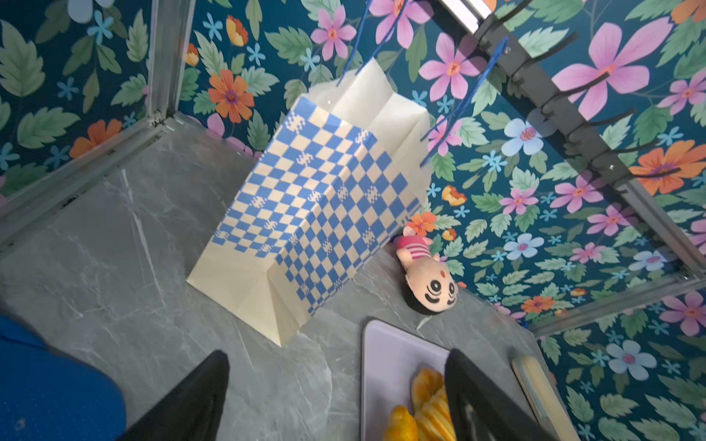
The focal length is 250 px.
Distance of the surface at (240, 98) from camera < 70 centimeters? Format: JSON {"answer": true}
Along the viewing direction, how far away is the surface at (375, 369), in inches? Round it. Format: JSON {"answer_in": 16}
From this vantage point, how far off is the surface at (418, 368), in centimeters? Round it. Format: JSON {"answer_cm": 46}
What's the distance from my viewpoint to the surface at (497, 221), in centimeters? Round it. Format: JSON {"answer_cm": 60}
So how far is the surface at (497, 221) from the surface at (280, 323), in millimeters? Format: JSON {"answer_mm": 552}
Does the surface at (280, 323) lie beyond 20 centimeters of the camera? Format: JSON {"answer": true}
